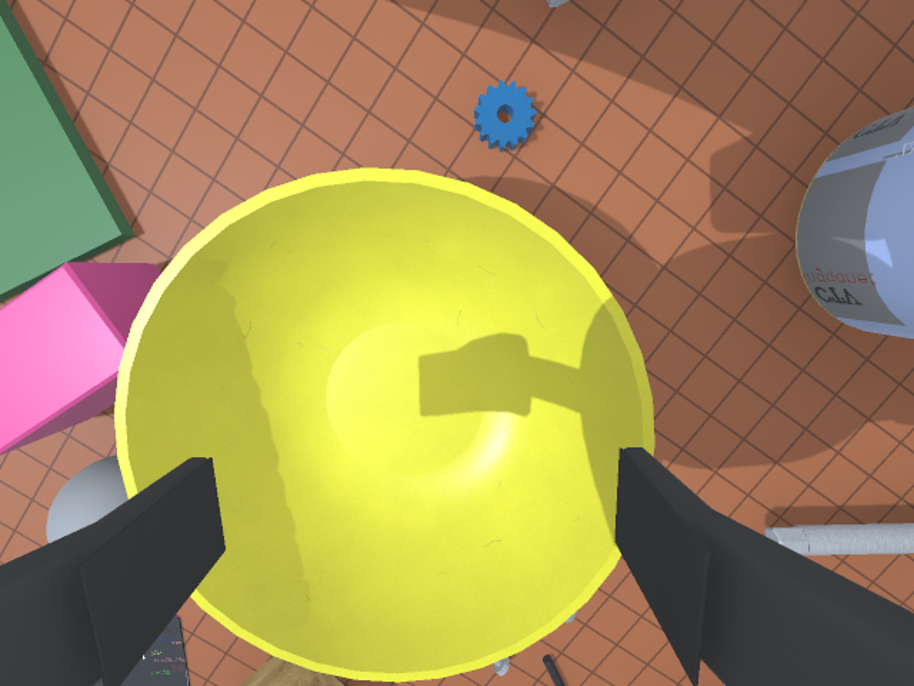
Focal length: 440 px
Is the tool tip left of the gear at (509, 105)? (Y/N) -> Y.
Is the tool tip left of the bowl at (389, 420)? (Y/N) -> N.
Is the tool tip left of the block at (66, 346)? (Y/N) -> N.
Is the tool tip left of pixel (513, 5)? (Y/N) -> Y.
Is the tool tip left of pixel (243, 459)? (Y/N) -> N.
